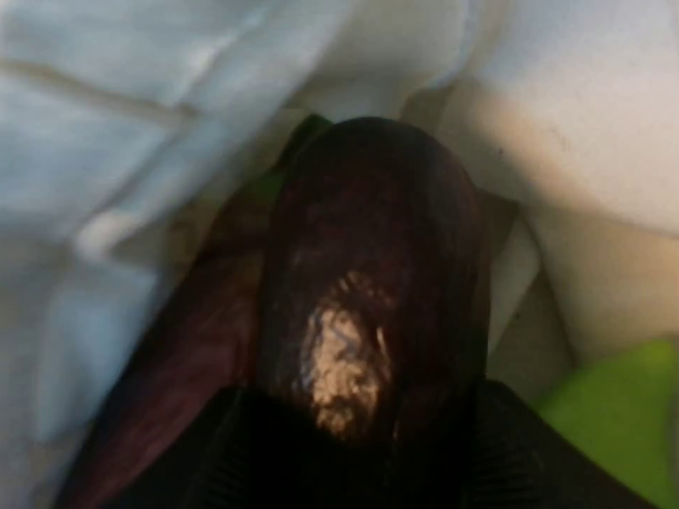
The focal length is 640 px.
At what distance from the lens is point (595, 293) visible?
0.142 meters

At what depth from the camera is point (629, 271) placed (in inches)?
5.40

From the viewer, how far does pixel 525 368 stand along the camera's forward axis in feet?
0.500

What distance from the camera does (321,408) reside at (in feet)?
0.308

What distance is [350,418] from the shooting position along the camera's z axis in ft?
0.302

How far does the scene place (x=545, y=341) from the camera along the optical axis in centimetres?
15.2

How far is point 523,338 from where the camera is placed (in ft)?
0.501

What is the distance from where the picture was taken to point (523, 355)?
15.3cm
